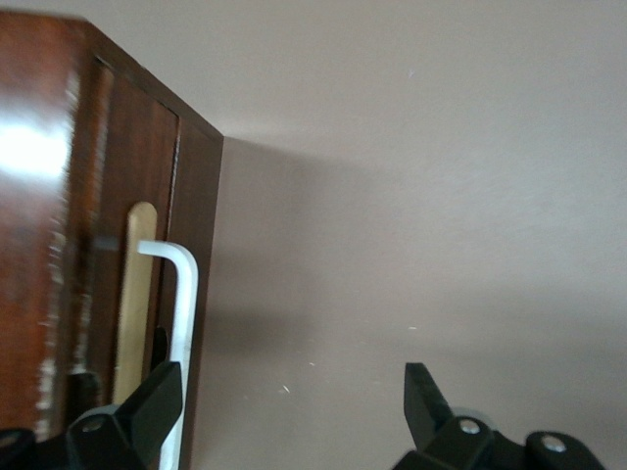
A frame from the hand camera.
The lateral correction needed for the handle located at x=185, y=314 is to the left.
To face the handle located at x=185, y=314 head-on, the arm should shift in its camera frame up.
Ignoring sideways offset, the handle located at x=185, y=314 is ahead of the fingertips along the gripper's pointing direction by 45 mm.
